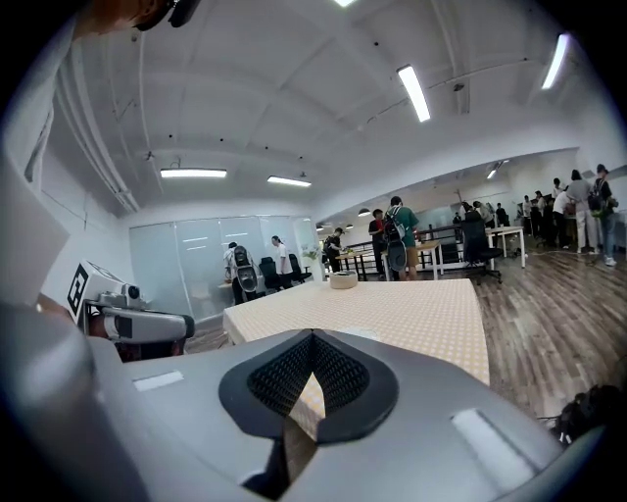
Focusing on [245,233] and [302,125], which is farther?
[245,233]

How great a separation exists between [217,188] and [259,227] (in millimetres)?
1535

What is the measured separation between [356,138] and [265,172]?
2.579 metres

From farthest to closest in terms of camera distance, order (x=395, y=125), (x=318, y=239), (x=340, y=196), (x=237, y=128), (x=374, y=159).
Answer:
(x=318, y=239) > (x=340, y=196) > (x=374, y=159) > (x=395, y=125) > (x=237, y=128)

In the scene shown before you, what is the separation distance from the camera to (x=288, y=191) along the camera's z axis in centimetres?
474.6

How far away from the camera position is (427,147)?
241.2 centimetres

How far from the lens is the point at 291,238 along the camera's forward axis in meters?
4.593

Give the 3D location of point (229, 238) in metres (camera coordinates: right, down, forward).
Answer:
(-2.095, -0.380, 3.392)

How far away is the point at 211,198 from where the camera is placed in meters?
3.184

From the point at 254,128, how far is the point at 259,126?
0.108 m

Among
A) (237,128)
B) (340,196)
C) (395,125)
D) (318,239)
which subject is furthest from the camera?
(318,239)

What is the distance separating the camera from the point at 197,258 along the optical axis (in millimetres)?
2836

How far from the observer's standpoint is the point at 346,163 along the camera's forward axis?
3.936m

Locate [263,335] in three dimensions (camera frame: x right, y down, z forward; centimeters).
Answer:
(-18.8, 30.3, 49.3)

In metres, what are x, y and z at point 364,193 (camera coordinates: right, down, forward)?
(1.408, -1.668, 3.809)

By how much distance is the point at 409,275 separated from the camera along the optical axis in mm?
2081

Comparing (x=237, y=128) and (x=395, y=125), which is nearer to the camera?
(x=237, y=128)

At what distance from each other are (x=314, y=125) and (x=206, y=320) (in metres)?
4.842

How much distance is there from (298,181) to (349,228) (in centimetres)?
342.8

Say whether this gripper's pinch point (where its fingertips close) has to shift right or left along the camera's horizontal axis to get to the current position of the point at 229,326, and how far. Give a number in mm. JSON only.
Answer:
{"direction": "left", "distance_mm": 465}

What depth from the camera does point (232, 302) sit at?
10.417 ft

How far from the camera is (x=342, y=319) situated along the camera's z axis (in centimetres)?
52.4

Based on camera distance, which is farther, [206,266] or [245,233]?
[245,233]

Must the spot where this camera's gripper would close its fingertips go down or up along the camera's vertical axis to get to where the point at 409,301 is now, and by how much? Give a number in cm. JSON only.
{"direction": "down", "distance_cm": 13.7}

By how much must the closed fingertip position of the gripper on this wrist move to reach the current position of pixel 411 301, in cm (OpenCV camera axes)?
(39.8, 13.7, 40.8)

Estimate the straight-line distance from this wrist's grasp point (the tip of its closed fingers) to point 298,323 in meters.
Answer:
0.513

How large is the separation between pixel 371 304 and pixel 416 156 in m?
3.843
